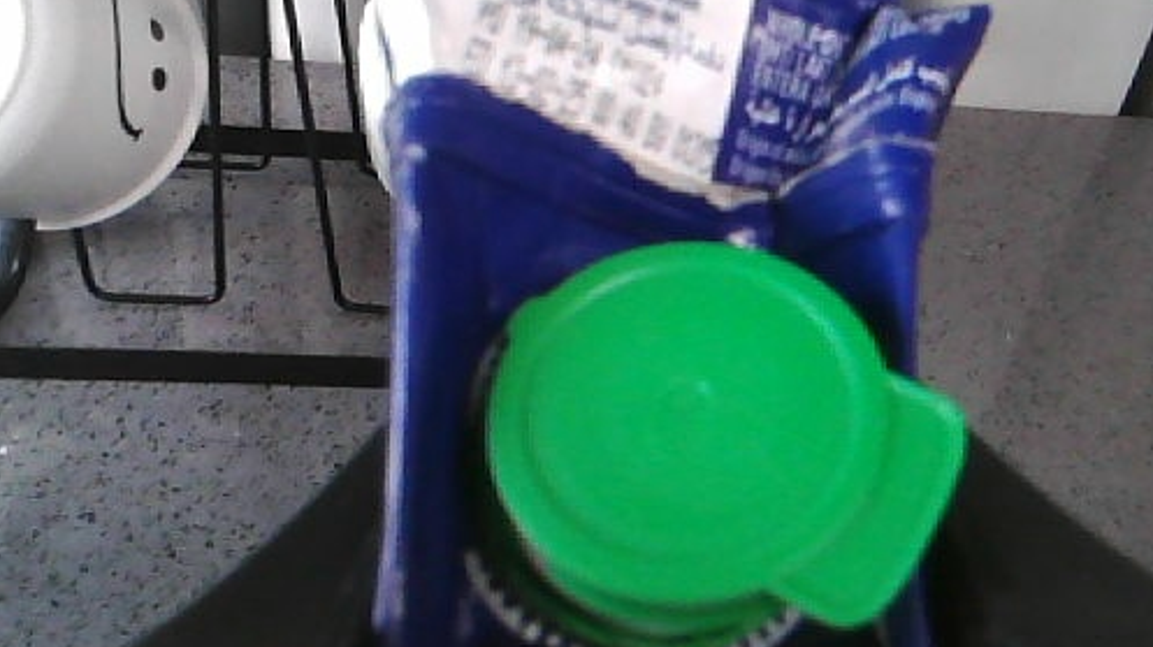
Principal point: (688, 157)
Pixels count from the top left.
1. Tell me the coordinates of the cup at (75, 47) in the camera's frame of reference, where the axes are x right, y down, z forward, in cm.
-15.0, -2.7, 28.1
